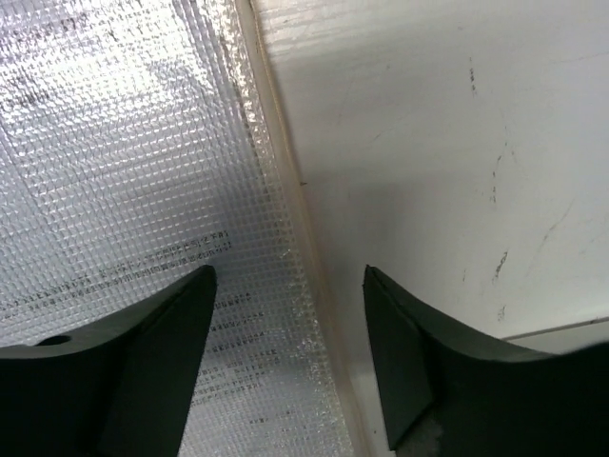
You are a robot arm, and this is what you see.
(1) Find the real distance, not the image one, between the spot at pixel (x=236, y=47) and the bare desk located at (x=428, y=143).
Solution: Around 3.0 in.
(2) What's the camera's distance to the bare desk located at (x=428, y=143)?
Solution: Maybe 5.5 in.
(3) What's the distance from my viewpoint to the spot at pixel (x=289, y=410)?
Solution: Close to 7.3 in.
(4) Check if the spot at pixel (x=275, y=187) is closer to camera than the spot at pixel (x=295, y=390). True or false?
Solution: true
(5) What's the camera depth reading for the spot at pixel (x=236, y=47)?
Solution: It's 4.9 in away.
(6) What's the depth of the spot at pixel (x=385, y=228) in this frame?
Solution: The camera is 6.0 in from the spot at pixel (x=385, y=228).
(7) What is the depth value of the spot at pixel (x=518, y=118)?
Solution: 5.5 in.
(8) Estimate the distance from the camera to the spot at pixel (x=580, y=176).
Solution: It's 5.9 in away.
